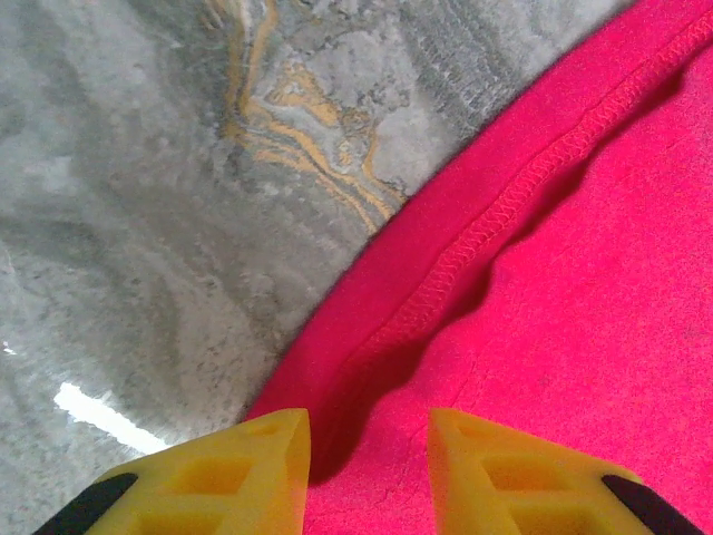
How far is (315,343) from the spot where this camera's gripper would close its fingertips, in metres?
0.022

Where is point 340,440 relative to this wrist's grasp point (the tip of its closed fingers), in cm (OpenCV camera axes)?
(-0.6, 0.5, 0.9)

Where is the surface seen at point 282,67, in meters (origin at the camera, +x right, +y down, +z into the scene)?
(-0.014, -0.035, 0.075)

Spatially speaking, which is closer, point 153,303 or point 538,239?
point 153,303

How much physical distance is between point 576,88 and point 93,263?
106 millimetres

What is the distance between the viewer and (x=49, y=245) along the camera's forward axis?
7.2 centimetres

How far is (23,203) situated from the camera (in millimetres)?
68

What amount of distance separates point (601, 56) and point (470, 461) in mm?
92

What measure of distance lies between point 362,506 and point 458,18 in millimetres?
113

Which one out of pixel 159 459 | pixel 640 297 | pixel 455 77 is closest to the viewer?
pixel 159 459

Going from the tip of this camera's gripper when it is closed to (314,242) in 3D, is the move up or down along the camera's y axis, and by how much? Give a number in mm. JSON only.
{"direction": "up", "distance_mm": 40}

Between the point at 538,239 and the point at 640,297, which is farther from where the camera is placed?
the point at 640,297

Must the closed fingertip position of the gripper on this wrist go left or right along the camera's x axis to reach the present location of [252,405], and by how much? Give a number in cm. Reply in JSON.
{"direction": "left", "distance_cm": 2.6}

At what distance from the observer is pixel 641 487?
0.061 m

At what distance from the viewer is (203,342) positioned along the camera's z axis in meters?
0.088

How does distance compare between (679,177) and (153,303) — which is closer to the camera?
(153,303)

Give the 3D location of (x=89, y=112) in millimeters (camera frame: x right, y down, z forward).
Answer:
(-42, -24, 67)

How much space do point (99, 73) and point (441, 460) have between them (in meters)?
0.085

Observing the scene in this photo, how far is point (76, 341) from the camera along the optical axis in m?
0.079

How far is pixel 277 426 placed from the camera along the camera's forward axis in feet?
0.263

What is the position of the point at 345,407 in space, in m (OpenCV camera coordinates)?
(-0.004, 0.032, 0.100)

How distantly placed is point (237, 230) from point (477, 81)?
0.058 m

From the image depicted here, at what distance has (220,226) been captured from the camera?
0.267 feet

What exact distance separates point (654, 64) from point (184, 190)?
110 millimetres

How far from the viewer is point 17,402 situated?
0.079 m

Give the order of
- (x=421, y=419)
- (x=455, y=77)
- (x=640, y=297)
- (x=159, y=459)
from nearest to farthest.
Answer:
(x=159, y=459)
(x=455, y=77)
(x=421, y=419)
(x=640, y=297)

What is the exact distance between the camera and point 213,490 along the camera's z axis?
0.072 m
